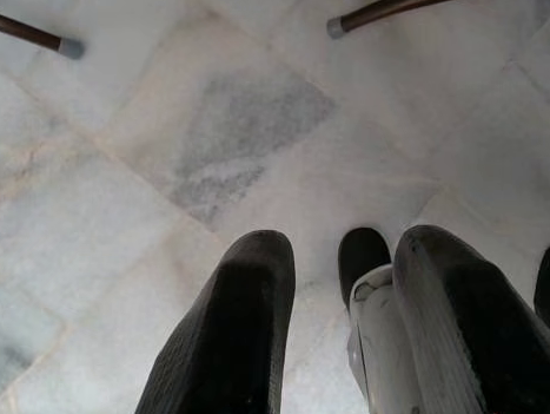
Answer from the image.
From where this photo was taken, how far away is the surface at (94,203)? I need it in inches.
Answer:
28.0 inches
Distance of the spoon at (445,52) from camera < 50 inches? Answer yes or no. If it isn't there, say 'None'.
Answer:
None
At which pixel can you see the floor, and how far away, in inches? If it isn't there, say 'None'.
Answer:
(164,107), 27.7 inches
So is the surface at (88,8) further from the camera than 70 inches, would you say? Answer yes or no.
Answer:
no
